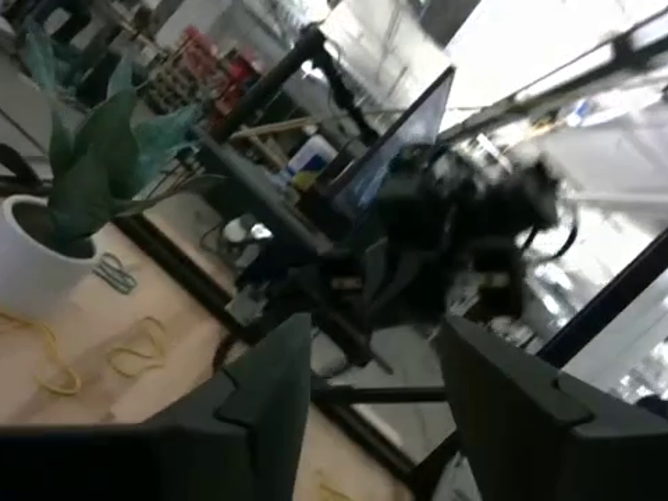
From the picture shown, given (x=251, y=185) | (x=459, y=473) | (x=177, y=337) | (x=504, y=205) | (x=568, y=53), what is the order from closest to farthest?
(x=504, y=205)
(x=177, y=337)
(x=459, y=473)
(x=251, y=185)
(x=568, y=53)

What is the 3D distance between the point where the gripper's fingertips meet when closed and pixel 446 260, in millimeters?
255

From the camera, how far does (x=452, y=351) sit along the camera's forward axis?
94mm

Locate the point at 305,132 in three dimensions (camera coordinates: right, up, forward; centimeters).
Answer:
(-11.0, 45.3, 174.2)

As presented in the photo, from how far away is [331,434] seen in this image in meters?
0.721

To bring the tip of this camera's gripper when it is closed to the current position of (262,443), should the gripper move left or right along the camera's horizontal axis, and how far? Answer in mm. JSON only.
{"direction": "left", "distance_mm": 20}

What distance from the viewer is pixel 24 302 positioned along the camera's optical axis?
402 mm

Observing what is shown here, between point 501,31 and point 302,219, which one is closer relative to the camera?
point 302,219

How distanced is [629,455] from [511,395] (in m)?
0.024

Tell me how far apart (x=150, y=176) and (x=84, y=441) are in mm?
432

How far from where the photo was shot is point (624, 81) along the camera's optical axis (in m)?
2.263

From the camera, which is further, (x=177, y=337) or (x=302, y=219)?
(x=302, y=219)

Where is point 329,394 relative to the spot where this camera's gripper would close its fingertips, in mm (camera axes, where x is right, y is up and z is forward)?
(-19, -223, 648)

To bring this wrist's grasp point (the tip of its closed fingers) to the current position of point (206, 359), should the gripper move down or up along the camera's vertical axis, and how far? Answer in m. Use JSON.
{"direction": "down", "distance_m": 0.130}

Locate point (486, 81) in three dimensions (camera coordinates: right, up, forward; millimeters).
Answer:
(1339, 1485, 3949)

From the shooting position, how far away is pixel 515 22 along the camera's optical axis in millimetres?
3246

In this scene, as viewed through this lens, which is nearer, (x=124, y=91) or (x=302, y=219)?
(x=124, y=91)

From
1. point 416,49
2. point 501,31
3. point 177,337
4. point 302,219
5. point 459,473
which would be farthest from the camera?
point 416,49

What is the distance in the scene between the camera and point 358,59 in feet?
14.977

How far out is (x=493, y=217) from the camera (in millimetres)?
348

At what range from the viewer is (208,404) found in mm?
63

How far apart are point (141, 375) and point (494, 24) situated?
12.319ft

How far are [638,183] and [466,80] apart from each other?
167.7cm

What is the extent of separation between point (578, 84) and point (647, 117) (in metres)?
1.070

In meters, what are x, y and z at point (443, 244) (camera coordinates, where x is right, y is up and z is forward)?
(0.085, 0.005, 0.351)

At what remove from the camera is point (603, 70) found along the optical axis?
2295 mm

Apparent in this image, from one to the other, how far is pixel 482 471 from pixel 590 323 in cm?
71.9
